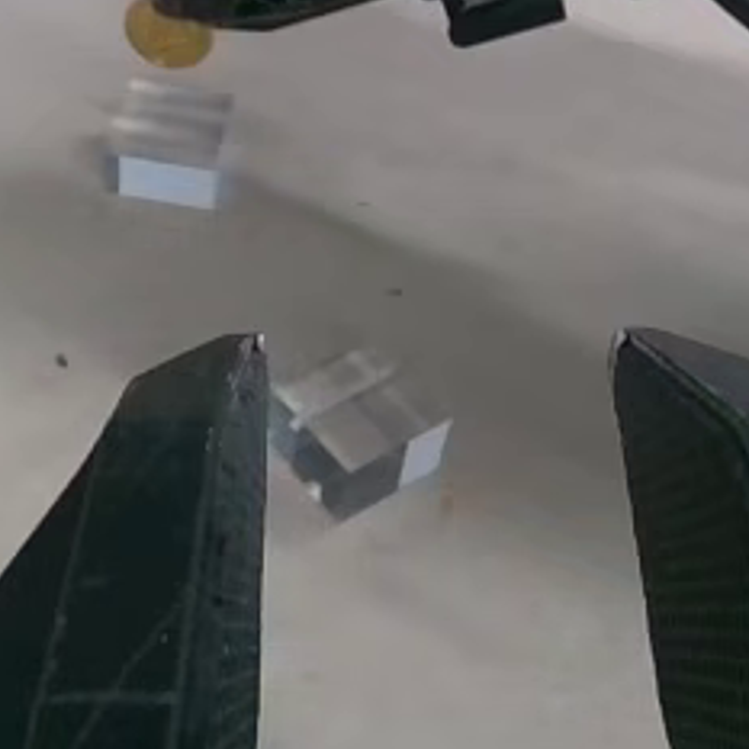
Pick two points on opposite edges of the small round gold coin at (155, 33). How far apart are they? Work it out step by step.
True span ≈ 2.3 cm
Endpoints: (125, 16), (204, 60)
Span in pixels = √((204 - 125)² + (60 - 16)²) = 90 px
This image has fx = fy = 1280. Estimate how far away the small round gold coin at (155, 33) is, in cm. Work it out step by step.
Distance = focal length · true span / span in pixels = 1280 · 2.3 / 90 = 32.7 cm
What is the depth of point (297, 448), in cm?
27.4
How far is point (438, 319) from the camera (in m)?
0.31
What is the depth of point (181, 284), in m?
0.31
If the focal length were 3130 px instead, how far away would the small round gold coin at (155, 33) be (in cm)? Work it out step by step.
Distance = focal length · true span / span in pixels = 3130 · 2.3 / 90 = 80.0 cm
